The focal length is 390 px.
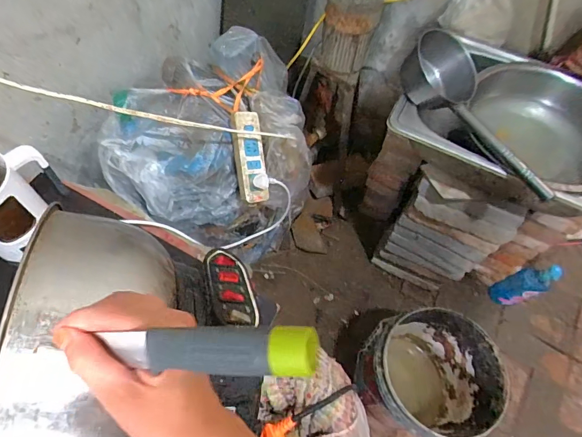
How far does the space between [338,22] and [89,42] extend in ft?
1.917

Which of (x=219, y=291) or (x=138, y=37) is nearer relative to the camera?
(x=219, y=291)

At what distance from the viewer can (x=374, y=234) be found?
4.622 ft

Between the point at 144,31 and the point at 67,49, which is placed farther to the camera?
the point at 144,31

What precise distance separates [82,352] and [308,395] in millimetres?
425

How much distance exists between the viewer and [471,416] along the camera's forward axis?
1.031 m

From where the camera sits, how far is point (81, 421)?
0.257 meters

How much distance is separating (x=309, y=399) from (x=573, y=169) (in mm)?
933

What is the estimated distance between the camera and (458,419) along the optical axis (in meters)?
1.083

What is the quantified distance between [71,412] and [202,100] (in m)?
0.620

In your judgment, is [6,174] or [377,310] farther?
[377,310]

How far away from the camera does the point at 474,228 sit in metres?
0.989

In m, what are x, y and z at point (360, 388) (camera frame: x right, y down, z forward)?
(0.197, 0.486, 1.127)

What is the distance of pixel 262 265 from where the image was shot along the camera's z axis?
4.418ft

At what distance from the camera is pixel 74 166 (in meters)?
0.868

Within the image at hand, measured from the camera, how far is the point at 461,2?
3.479 feet

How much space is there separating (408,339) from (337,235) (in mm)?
425

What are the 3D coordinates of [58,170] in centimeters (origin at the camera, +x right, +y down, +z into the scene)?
(-51.7, -10.7, 82.8)

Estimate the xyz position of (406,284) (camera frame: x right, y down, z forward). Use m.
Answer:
(0.403, 0.233, 1.401)

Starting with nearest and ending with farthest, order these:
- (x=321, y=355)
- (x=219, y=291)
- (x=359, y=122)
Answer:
(x=219, y=291) → (x=321, y=355) → (x=359, y=122)

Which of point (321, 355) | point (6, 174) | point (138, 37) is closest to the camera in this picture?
point (6, 174)

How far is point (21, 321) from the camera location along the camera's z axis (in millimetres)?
260

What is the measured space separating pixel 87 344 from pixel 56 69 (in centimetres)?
70.0
